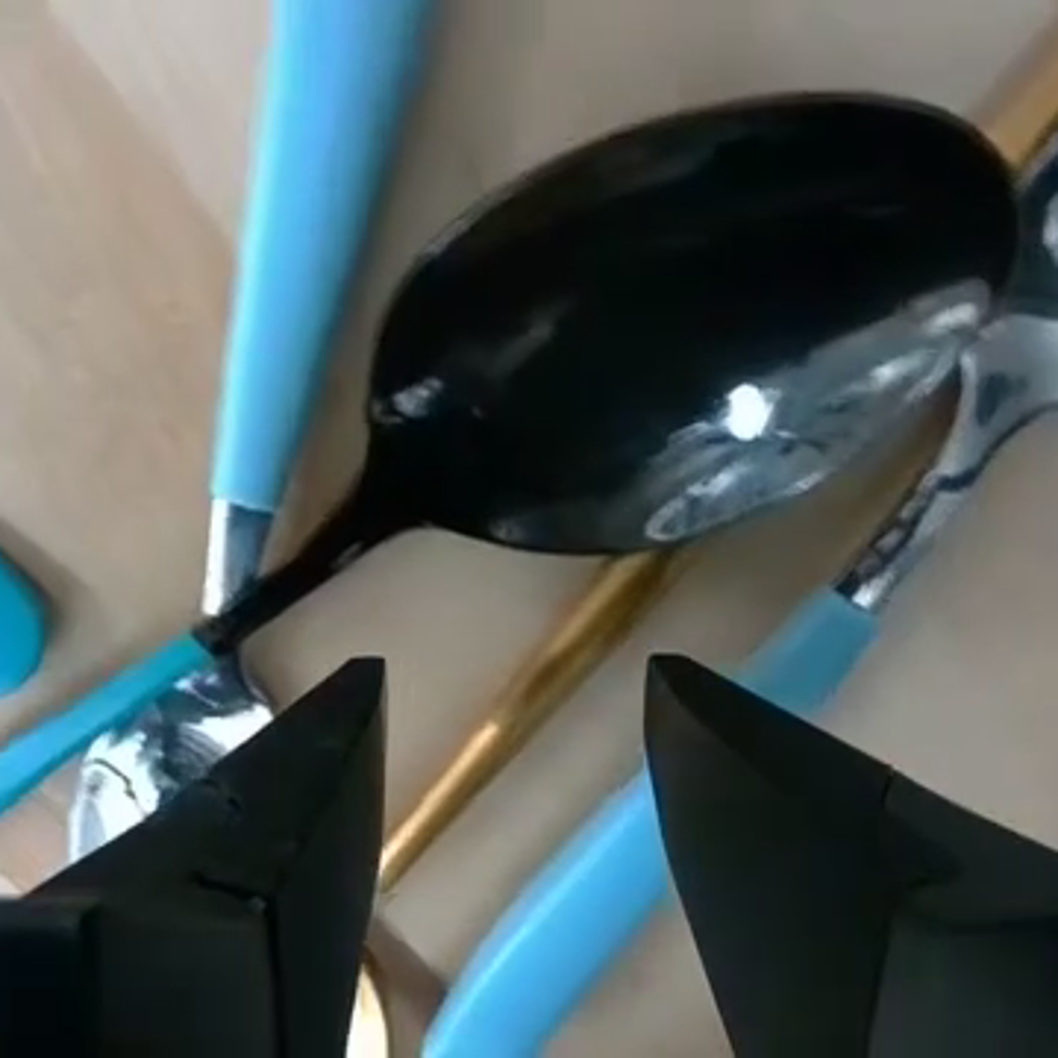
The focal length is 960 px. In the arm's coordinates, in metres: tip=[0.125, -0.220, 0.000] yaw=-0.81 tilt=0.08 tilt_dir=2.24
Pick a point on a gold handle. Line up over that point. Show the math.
Gold handle: pixel (565, 662)
Going straight down, the gripper lands at: (525, 647)
Gap right in the image ≈ 0.005 m
Gap up in the image ≈ -0.002 m
Image right, in the arm's axes = (cos(yaw), sin(yaw)) = (cos(-0.81), sin(-0.81)) = (0.689, -0.724)
Image up, in the arm's axes = (-sin(yaw), cos(yaw)) = (0.724, 0.689)
Move = gap right · image right + gap up · image up = 0.005 · (0.689, -0.724) + (-0.002) · (0.724, 0.689) = (0.002, -0.005) m
Goal = tip + move = (0.125, -0.220) + (0.002, -0.005) = (0.127, -0.225) m
Length of the move = √(0.002² + (-0.005)²) = 0.005 m
Lined up before moving (within 0.02 m)? 0.005 < 0.02, so yes
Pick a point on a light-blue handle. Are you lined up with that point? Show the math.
Light-blue handle: pixel (809, 653)
Going straight down, the gripper lands at: (525, 647)
Gap right in the image ≈ 0.034 m
Gap up in the image ≈ 0.002 m
Image right, in the arm's axes = (cos(yaw), sin(yaw)) = (cos(-0.81), sin(-0.81)) = (0.689, -0.724)
Image up, in the arm's axes = (-sin(yaw), cos(yaw)) = (0.724, 0.689)
Move = gap right · image right + gap up · image up = 0.034 · (0.689, -0.724) + 0.002 · (0.724, 0.689) = (0.025, -0.023) m
Goal = tip + move = (0.125, -0.220) + (0.025, -0.023) = (0.150, -0.243) m
Length of the move = √(0.025² + (-0.023)²) = 0.034 m
Lined up (within 0.02 m)? 0.034 ≥ 0.02, so no
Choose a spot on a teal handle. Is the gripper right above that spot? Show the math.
Teal handle: pixel (45, 733)
Going straight down, the gripper lands at: (525, 647)
Gap right in the image ≈ -0.064 m
Gap up in the image ≈ -0.014 m
Image right, in the arm's axes = (cos(yaw), sin(yaw)) = (cos(-0.81), sin(-0.81)) = (0.689, -0.724)
Image up, in the arm's axes = (-sin(yaw), cos(yaw)) = (0.724, 0.689)
Move = gap right · image right + gap up · image up = -0.064 · (0.689, -0.724) + (-0.014) · (0.724, 0.689) = (-0.054, 0.037) m
Goal = tip + move = (0.125, -0.220) + (-0.054, 0.037) = (0.071, -0.183) m
Length of the move = √((-0.054)² + 0.037²) = 0.065 m
Lined up (within 0.02 m)? 0.065 ≥ 0.02, so no
